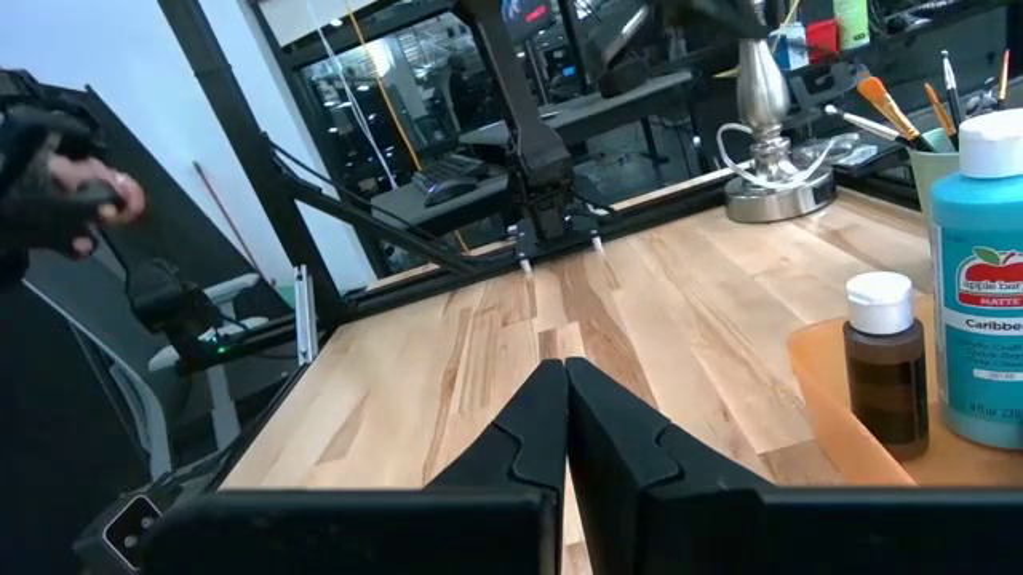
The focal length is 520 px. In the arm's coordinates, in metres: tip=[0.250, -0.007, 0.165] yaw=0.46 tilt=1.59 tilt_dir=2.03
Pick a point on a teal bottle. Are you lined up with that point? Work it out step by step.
Teal bottle: pixel (979, 304)
Where the gripper would land, going straight down: below the image
Gap right in the image ~ 0.175 m
Gap up in the image ~ 0.122 m
Image right, in the arm's axes = (cos(yaw), sin(yaw)) = (cos(0.46), sin(0.46)) = (0.896, 0.444)
Image up, in the arm's axes = (-sin(yaw), cos(yaw)) = (-0.444, 0.896)
Move = gap right * image right + gap up * image up = 0.175 * (0.896, 0.444) + 0.122 * (-0.444, 0.896) = (0.103, 0.187) m
Goal = tip + move = (0.250, -0.007) + (0.103, 0.187) = (0.353, 0.180) m
Distance to move = sqrt(0.103**2 + 0.187**2) = 0.213 m
Lined up (within 0.02 m)? 0.213 >= 0.02, so no
